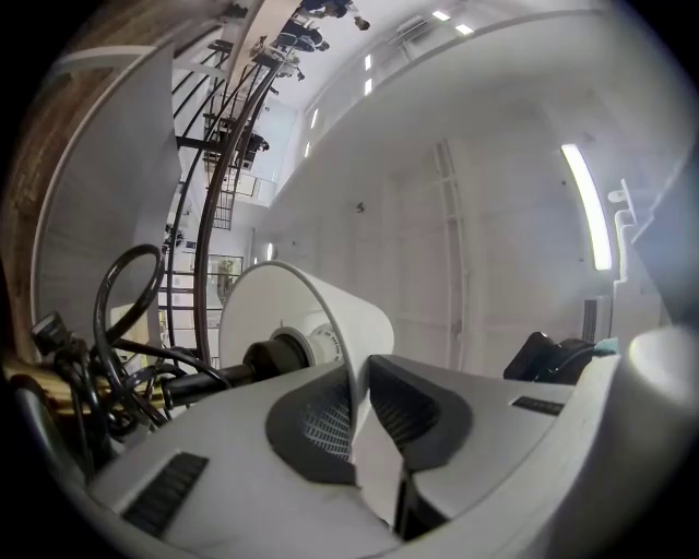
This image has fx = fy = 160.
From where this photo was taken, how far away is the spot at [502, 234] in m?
1.60 metres.
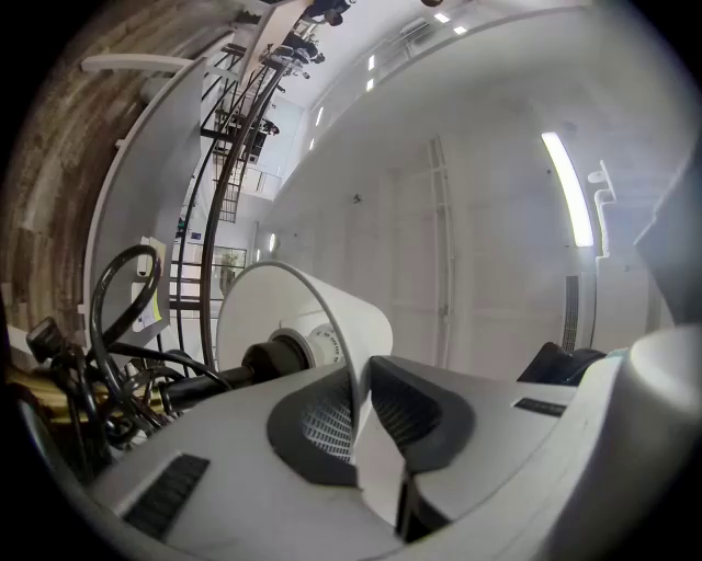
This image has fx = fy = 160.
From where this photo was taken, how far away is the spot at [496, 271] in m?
1.70 metres.
